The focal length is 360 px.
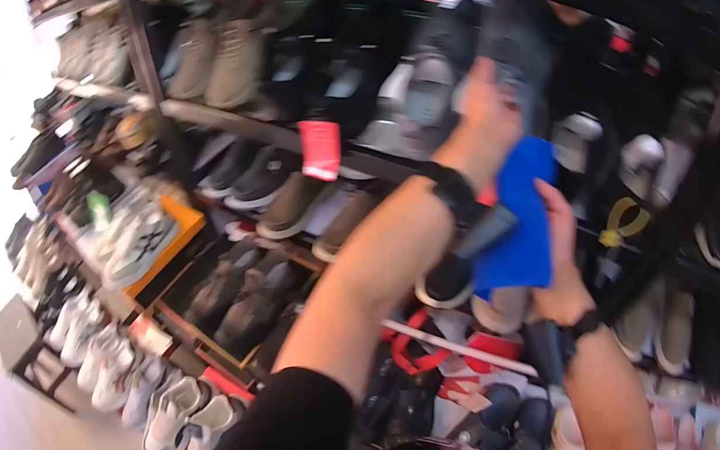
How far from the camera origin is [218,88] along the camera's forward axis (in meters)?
0.63

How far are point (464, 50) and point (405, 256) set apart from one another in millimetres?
346

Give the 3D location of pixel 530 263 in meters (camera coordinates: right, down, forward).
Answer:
(0.178, 0.041, 0.347)

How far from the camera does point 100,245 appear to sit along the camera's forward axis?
2.724 ft

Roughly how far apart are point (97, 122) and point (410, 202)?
4.009 ft

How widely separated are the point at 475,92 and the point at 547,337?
0.28 meters

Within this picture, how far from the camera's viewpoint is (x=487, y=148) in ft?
1.17

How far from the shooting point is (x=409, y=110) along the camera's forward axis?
1.693ft

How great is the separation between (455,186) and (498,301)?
0.36 meters

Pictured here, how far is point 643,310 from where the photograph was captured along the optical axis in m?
0.54

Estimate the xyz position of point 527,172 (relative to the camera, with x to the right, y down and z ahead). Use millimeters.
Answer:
(188, -57, 370)

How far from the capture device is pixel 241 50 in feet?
1.96

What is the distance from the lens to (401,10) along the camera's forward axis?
0.59 meters

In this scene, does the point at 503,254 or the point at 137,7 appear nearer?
the point at 503,254

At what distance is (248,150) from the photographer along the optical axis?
833mm

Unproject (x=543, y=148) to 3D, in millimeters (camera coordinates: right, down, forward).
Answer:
(216, -88, 378)

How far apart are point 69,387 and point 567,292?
1.80 m

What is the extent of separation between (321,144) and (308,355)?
35.3cm

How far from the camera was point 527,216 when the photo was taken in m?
0.36
